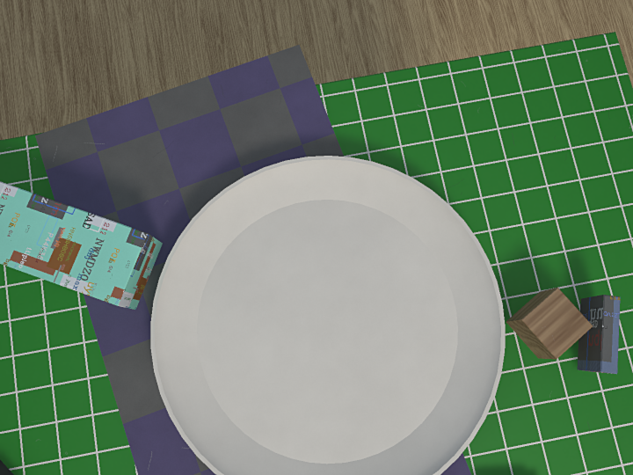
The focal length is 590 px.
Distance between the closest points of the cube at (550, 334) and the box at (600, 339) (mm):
6
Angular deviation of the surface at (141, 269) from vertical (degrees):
0
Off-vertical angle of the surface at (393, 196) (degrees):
63
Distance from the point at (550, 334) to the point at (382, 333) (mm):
124
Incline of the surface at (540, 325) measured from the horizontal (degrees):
0
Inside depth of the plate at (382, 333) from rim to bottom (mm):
17
